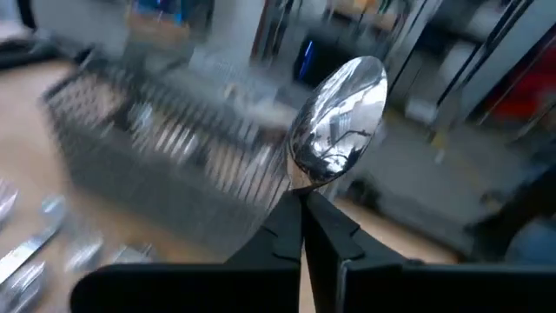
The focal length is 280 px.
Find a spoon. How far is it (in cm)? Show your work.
Position in the image: (336, 122)
Edges: (297, 192), (374, 57)
Span in the image = √((374 - 297)² + (192 - 57)²) = 155 px
True span ≈ 5.4 cm
Distance from the camera = focal length × true span / span in the image = 280 × 5.4 / 155 = 9.8 cm
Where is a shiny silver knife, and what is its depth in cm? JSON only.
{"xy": [20, 255], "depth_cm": 29.5}
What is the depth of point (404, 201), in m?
1.938
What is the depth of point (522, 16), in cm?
271.7
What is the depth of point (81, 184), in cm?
35.9
